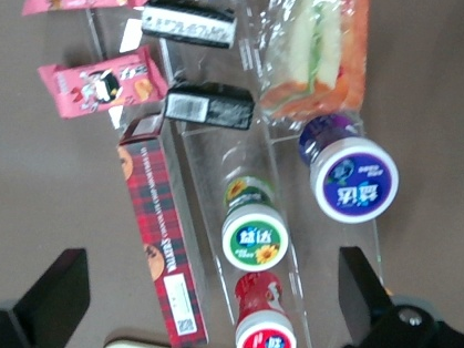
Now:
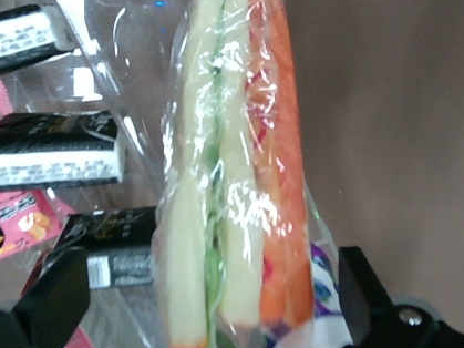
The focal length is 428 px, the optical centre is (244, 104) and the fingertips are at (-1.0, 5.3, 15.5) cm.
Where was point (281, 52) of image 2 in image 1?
out of view
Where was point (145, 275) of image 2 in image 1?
[229, 119]
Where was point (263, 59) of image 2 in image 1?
out of view
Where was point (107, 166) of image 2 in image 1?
[226, 34]
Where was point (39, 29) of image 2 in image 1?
out of view
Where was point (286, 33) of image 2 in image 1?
out of view
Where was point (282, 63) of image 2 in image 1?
out of view
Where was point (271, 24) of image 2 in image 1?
out of view
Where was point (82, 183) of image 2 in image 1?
[205, 42]
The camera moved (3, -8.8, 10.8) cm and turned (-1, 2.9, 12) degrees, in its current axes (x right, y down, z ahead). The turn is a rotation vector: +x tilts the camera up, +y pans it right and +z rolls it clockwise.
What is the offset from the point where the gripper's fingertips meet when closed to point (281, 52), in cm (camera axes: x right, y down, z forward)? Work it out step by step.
In image 1: out of view, so can't triangulate
Depth by eye ≈ 18.3 cm
Right of the camera = (x - centre x) · depth / focal length = (281 - 244) · 18.3 / 428 = 1.6 cm
Down from the camera = (y - centre y) · depth / focal length = (52 - 104) · 18.3 / 428 = -2.2 cm
Offset = (right, down, depth) - fingertips = (1.6, -2.2, 18.3) - (-1.0, 5.3, 15.5) = (2.6, -7.5, 2.8) cm
Between the fingers? no
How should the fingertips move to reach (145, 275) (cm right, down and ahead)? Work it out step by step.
In image 1: (229, 119)
Lens distortion: small
Without the rotation = (229, 119) rotated by (1, -2.9, -12) degrees = (210, 117)
Shift in y = 117 - 275 = -158 px
Pixels from centre = 117 - 104 = 13 px
Depth = (focal length · move down - pixels from centre · move ahead) / shift = (428 · (-8.8) - 13 · 10.8) / (-158) = (-3766.4 - 140.4) / (-158) = -3906.8 / (-158) = 24.7 cm
Right of the camera = (x - centre x) · depth / focal length = (145 - 244) · 24.7 / 428 = -5.7 cm
Down from the camera = (y - centre y) · depth / focal length = (275 - 104) · 24.7 / 428 = 9.9 cm
Offset = (right, down, depth) - fingertips = (-5.7, 9.9, 24.7) - (-1.0, 5.3, 15.5) = (-4.7, 4.6, 9.2) cm
Between the fingers? no
